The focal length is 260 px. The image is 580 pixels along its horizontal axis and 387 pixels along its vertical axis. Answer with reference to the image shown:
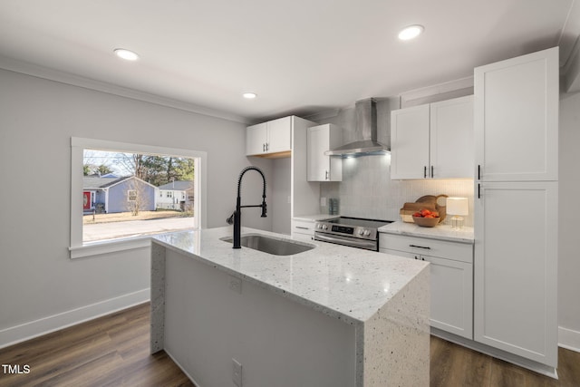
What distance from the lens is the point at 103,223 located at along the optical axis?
290 cm

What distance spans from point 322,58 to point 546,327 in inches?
105

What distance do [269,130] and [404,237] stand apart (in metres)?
2.36

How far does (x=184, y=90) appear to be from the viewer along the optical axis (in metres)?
2.93

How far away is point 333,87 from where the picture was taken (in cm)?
285

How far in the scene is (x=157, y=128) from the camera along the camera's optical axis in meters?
3.18

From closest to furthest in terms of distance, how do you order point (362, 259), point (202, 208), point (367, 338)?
point (367, 338)
point (362, 259)
point (202, 208)

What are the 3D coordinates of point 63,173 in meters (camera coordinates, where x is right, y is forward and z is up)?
(-2.21, 2.52, 0.19)

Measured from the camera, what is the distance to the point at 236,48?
2057mm

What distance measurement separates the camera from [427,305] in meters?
1.31

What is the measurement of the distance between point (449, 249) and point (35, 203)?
3747 mm

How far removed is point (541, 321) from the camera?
1874mm

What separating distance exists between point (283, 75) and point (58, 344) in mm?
3165

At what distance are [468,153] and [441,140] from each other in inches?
10.4

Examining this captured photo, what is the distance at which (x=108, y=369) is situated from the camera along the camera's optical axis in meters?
1.93

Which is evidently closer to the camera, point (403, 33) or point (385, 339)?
point (385, 339)

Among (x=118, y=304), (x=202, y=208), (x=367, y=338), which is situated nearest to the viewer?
(x=367, y=338)

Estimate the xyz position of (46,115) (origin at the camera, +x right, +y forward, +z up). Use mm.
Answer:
(-2285, 2426, 732)

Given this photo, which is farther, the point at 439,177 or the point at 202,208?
the point at 202,208

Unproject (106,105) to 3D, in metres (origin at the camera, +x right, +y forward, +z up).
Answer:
(-1.97, 2.78, 0.95)

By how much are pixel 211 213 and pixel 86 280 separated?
1.57 metres

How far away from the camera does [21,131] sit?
2305 mm
